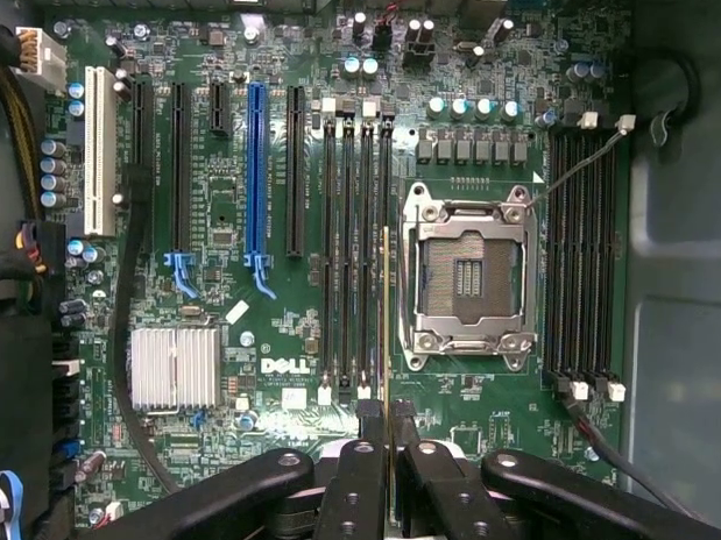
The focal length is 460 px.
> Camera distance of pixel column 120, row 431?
25 cm
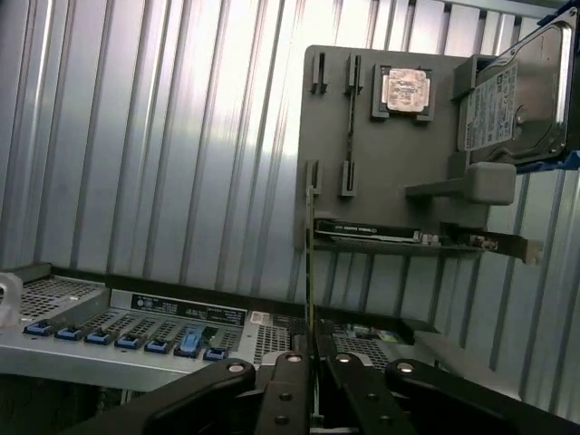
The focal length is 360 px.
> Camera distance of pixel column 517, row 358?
40 cm
